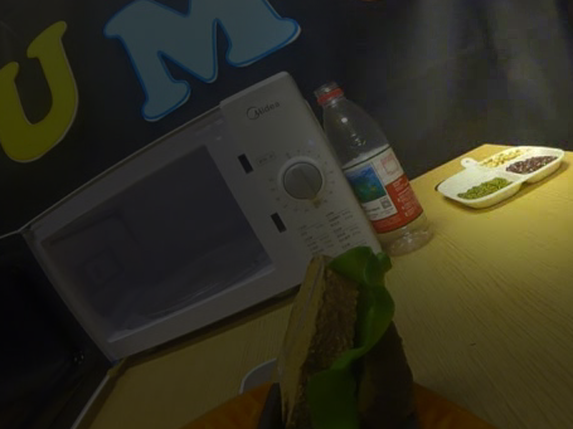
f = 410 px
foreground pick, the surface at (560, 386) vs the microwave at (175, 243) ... the surface at (560, 386)
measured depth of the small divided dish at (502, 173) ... 0.468m
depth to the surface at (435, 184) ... 0.614m
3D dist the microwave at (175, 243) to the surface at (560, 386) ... 0.443m
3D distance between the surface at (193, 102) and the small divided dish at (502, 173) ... 0.557m
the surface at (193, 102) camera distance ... 0.740m
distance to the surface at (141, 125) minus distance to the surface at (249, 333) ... 0.343m
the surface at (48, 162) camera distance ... 0.802m
